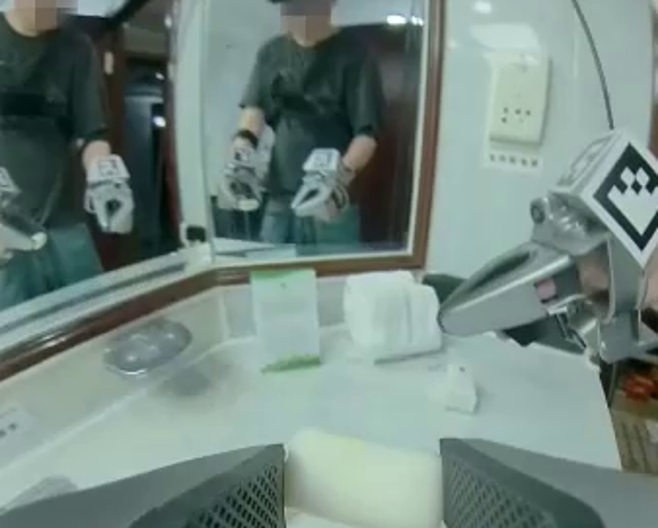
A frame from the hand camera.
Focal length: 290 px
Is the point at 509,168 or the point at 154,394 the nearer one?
point at 154,394
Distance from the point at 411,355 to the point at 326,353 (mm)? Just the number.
140
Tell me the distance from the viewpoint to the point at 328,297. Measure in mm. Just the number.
512
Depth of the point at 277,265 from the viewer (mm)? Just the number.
479
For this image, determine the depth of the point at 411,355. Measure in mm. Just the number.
442
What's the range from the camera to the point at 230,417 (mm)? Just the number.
329
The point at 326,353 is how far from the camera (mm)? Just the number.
462
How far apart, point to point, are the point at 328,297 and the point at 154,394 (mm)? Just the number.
313
